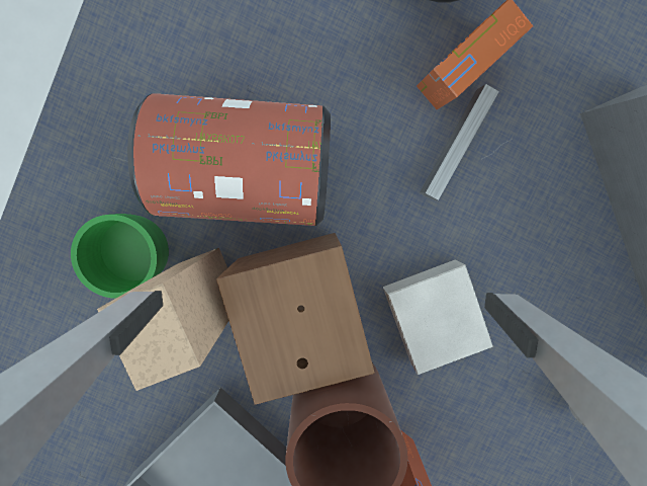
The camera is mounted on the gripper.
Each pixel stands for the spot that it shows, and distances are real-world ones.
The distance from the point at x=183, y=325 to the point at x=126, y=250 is 13.6 cm.
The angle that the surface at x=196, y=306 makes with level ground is 90°.
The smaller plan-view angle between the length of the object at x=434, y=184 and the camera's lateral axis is 62°.
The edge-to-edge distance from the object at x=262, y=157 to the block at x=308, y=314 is 1.2 cm.
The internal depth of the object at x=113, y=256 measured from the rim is 2.8 cm.
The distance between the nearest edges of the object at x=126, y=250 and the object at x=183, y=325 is 0.5 cm.
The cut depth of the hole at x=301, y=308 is 0.4 cm.
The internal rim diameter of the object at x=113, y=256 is 4.8 cm.
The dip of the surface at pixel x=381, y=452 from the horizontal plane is 89°.
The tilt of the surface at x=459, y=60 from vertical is 90°.
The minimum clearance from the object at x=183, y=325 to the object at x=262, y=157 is 2.4 cm.
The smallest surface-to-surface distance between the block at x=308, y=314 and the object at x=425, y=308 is 2.4 cm.
